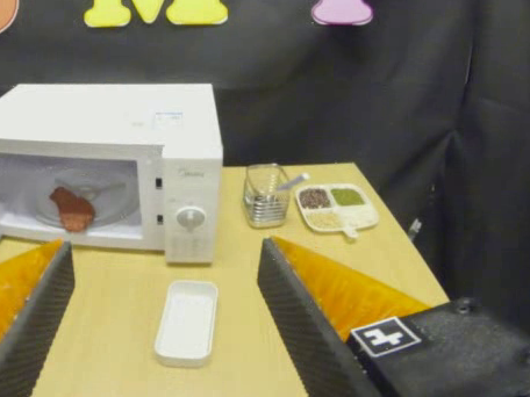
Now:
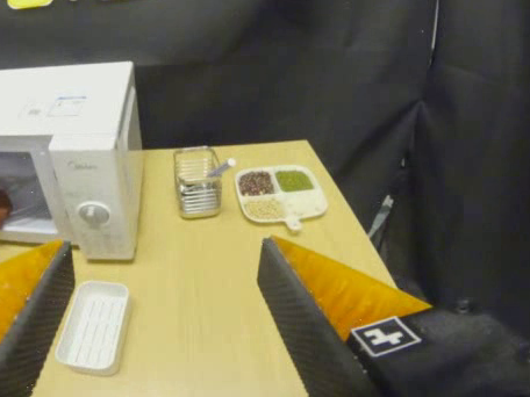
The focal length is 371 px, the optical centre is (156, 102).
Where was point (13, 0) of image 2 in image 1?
[90, 18]
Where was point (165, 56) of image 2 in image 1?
[231, 81]
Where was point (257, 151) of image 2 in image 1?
[314, 170]
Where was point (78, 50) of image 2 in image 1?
[149, 70]
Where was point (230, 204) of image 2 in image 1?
[293, 216]
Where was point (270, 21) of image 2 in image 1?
[326, 53]
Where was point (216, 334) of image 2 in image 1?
hidden
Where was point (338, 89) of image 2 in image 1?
[382, 116]
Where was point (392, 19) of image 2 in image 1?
[431, 52]
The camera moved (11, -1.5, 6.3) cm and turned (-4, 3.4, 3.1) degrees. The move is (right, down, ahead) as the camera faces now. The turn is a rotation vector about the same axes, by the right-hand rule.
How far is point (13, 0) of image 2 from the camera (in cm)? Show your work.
In image 1: (90, 18)
Lens distortion: too large to triangulate
Depth by eye ≈ 82.3 cm
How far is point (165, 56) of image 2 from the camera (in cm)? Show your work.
In image 1: (231, 81)
Lens distortion: too large to triangulate
Depth by eye ≈ 86.4 cm
